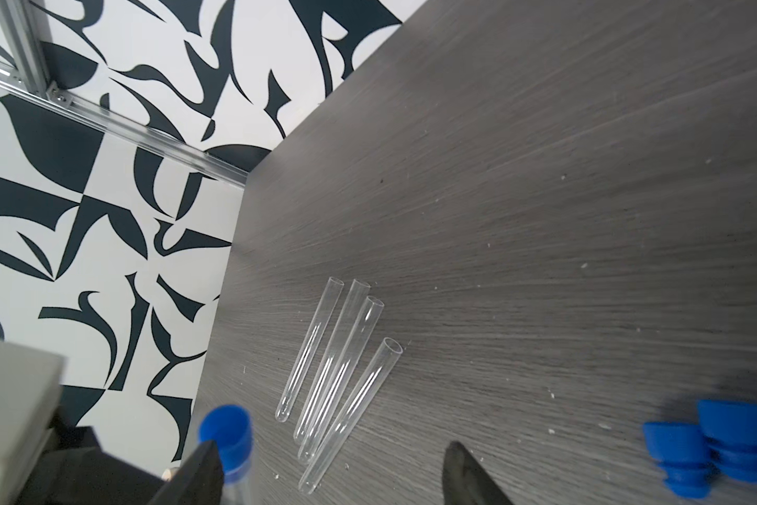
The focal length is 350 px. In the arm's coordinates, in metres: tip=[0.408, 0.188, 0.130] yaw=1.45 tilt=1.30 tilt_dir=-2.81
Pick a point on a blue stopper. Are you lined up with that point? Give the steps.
Blue stopper: pixel (738, 424)
Spot straight below the gripper: (576, 476)
Gap right in the image ≈ 0.059 m
Gap up in the image ≈ 0.009 m
Image right, in the arm's axes = (cos(yaw), sin(yaw)) = (cos(1.45), sin(1.45)) = (0.121, 0.993)
Image up, in the arm's axes = (-sin(yaw), cos(yaw)) = (-0.993, 0.121)
Move = gap right × image right + gap up × image up = 0.059 × (0.121, 0.993) + 0.009 × (-0.993, 0.121) = (-0.002, 0.060) m
New position = tip + move = (0.408, 0.188) + (-0.002, 0.060) = (0.406, 0.248) m
Length of the move = √((-0.002)² + 0.060²) = 0.060 m
Lined up (within 0.02 m)? 0.060 ≥ 0.02, so no
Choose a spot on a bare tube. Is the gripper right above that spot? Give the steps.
Bare tube: pixel (333, 288)
Spot straight below the gripper: (576, 476)
Gap right in the image ≈ -0.175 m
Gap up in the image ≈ 0.158 m
Image right, in the arm's axes = (cos(yaw), sin(yaw)) = (cos(1.45), sin(1.45)) = (0.121, 0.993)
Image up, in the arm's axes = (-sin(yaw), cos(yaw)) = (-0.993, 0.121)
Move = gap right × image right + gap up × image up = -0.175 × (0.121, 0.993) + 0.158 × (-0.993, 0.121) = (-0.178, -0.155) m
New position = tip + move = (0.408, 0.188) + (-0.178, -0.155) = (0.230, 0.033) m
Length of the move = √((-0.178)² + (-0.155)²) = 0.236 m
Lined up (within 0.02 m)? 0.236 ≥ 0.02, so no
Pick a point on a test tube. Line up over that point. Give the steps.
Test tube: pixel (344, 367)
Spot straight below the gripper: (576, 476)
Gap right in the image ≈ -0.160 m
Gap up in the image ≈ 0.081 m
Image right, in the arm's axes = (cos(yaw), sin(yaw)) = (cos(1.45), sin(1.45)) = (0.121, 0.993)
Image up, in the arm's axes = (-sin(yaw), cos(yaw)) = (-0.993, 0.121)
Move = gap right × image right + gap up × image up = -0.160 × (0.121, 0.993) + 0.081 × (-0.993, 0.121) = (-0.100, -0.149) m
New position = tip + move = (0.408, 0.188) + (-0.100, -0.149) = (0.308, 0.039) m
Length of the move = √((-0.100)² + (-0.149)²) = 0.179 m
Lined up to begin with (within 0.02 m)? 0.179 ≥ 0.02, so no
